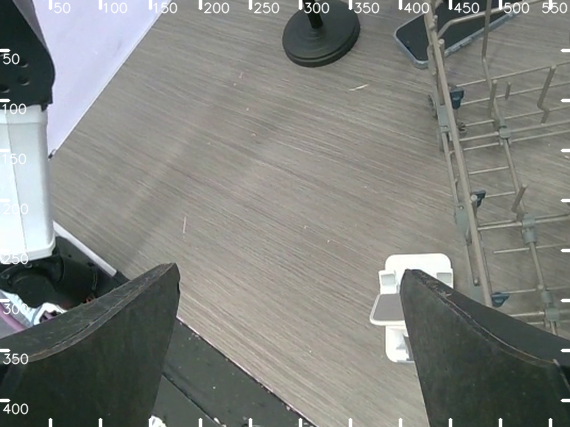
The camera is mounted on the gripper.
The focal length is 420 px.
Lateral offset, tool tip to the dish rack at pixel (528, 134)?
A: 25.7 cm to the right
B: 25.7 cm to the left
A: 25.7 cm to the right

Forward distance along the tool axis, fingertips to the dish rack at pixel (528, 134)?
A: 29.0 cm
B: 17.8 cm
A: 29.0 cm

